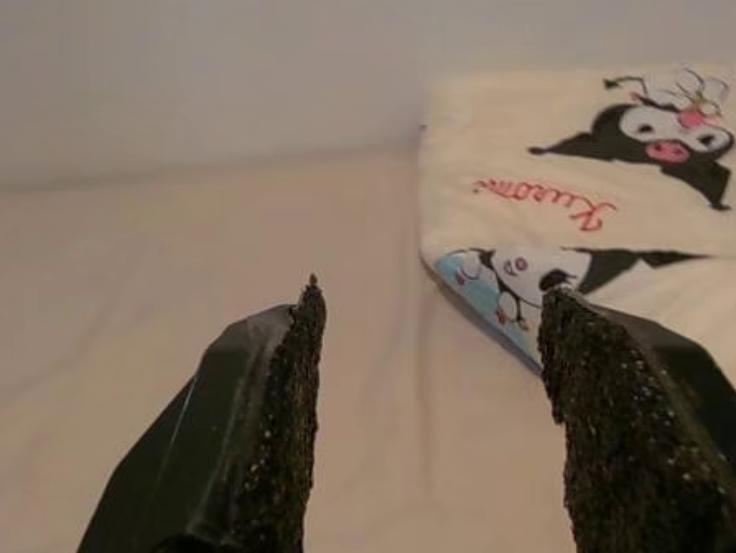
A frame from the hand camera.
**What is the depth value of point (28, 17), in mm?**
821 millimetres

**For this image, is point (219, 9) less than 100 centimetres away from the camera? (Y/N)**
Y

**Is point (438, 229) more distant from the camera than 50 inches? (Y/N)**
N

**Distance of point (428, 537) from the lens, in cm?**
45.4 centimetres

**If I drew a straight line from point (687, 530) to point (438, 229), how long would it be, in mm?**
618 millimetres

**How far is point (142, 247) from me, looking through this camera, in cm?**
79.0 centimetres

